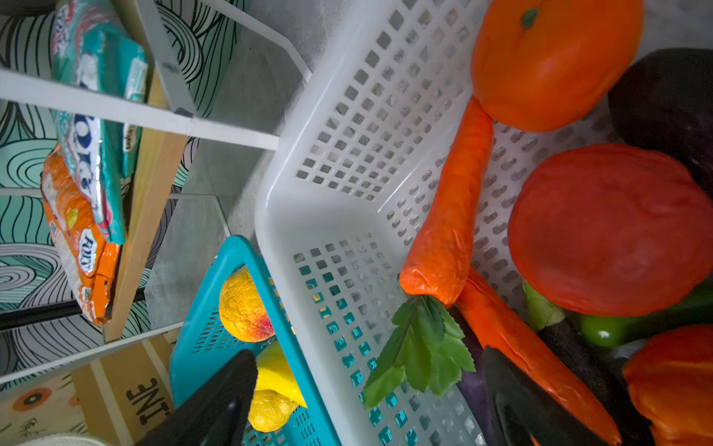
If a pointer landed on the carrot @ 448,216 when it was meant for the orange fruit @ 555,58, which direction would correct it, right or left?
right
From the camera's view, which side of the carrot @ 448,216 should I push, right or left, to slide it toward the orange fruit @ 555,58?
left
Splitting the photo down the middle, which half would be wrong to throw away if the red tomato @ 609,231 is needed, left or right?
right
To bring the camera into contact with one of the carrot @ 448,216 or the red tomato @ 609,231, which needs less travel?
the red tomato
